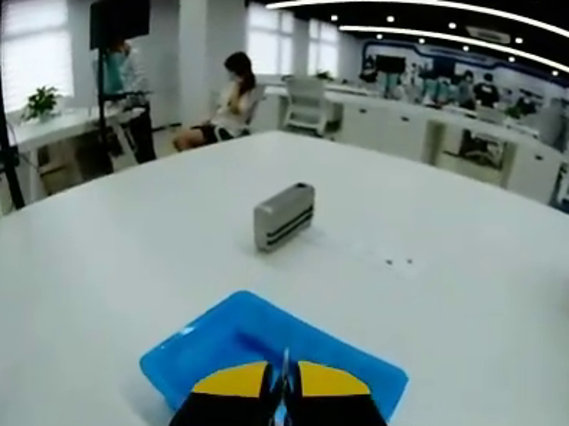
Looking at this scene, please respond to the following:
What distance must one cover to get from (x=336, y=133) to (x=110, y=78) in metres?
2.144

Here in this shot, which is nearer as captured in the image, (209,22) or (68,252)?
(68,252)

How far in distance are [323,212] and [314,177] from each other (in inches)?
7.10

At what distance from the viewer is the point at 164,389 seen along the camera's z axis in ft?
0.574

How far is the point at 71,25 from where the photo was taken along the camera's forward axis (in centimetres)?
295.2

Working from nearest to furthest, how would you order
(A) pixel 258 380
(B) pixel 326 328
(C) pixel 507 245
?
(A) pixel 258 380 → (B) pixel 326 328 → (C) pixel 507 245

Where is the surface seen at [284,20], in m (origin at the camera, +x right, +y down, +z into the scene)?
(0.017, -3.910, 5.321)

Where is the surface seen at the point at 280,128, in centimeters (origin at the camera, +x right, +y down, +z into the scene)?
(-4.4, -89.8, 317.0)

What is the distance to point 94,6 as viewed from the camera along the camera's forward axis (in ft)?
4.415

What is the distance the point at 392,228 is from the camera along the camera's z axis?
0.498 meters

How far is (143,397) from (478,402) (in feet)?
0.998

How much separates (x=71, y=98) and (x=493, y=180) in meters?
5.953

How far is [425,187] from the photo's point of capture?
68.5 cm

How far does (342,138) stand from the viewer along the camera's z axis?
2780 mm

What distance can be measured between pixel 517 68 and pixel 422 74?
6.399ft

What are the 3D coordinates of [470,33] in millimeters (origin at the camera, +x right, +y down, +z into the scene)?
(3436, -3303, 4127)

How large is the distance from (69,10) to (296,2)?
389.9 cm

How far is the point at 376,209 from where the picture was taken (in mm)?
560

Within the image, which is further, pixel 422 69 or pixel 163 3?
pixel 422 69

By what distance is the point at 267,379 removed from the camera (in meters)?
0.091

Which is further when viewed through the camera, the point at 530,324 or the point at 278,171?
the point at 278,171

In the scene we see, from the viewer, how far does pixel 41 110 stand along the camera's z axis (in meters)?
2.178

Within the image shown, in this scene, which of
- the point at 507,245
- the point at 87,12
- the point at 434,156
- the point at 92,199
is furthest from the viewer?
the point at 87,12
